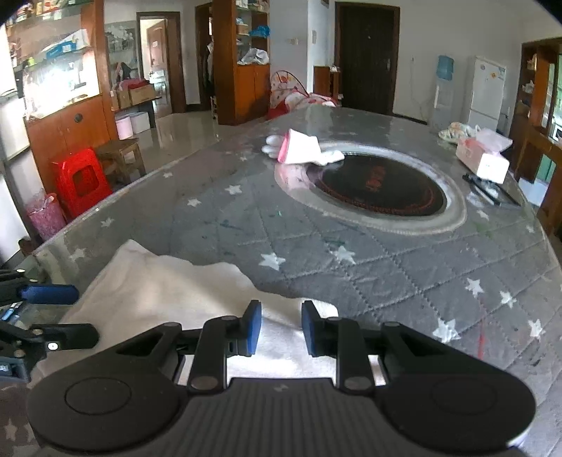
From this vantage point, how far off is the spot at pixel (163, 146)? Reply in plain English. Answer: The camera depth at the spot at pixel (163, 146) is 266.0 cm.
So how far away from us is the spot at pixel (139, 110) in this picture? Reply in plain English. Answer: The estimated depth of the spot at pixel (139, 110) from the camera is 310.7 cm.
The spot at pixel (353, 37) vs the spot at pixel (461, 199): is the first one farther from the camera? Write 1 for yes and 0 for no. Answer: 1
